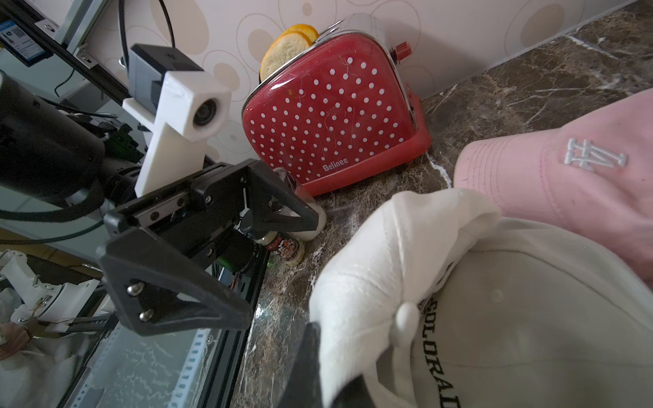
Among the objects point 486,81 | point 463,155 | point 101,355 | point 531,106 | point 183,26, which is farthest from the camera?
point 101,355

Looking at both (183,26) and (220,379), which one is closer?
(220,379)

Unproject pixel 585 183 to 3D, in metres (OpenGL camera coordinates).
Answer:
(0.198, 0.013, -0.173)

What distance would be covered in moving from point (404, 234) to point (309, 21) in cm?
46.5

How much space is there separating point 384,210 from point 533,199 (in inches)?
7.34

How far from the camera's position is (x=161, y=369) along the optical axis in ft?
1.320

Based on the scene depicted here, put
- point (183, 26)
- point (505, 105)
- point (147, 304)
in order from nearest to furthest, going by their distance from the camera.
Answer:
1. point (147, 304)
2. point (505, 105)
3. point (183, 26)

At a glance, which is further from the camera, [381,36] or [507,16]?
[507,16]

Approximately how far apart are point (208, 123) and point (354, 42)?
0.206 meters

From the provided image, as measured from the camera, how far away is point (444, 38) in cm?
41.3

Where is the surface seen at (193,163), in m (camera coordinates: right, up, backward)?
(-0.104, 0.029, -0.180)

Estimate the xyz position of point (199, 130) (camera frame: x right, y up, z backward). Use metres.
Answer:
(-0.078, 0.042, -0.141)

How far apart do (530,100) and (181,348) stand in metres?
0.652

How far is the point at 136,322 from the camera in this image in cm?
13.5

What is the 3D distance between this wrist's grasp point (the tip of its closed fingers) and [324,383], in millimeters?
34

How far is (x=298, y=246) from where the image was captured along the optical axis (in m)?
0.361

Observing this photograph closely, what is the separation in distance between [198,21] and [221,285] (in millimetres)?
515

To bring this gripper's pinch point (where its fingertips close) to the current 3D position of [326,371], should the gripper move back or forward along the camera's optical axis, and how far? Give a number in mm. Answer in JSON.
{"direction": "back", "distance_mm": 31}

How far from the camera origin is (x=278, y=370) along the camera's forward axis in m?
0.286

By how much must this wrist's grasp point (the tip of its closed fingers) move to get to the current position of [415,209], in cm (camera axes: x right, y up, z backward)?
(3.8, 4.8, -0.3)

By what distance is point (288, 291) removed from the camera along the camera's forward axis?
1.143 feet

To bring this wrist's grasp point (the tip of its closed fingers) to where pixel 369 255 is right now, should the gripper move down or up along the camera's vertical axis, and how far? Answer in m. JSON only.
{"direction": "up", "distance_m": 0.032}

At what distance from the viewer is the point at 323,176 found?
0.386 m

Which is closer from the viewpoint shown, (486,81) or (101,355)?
(486,81)

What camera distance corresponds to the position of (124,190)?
0.179 meters

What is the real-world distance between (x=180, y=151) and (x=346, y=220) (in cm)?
25.2

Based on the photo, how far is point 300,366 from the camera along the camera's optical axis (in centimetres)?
6.8
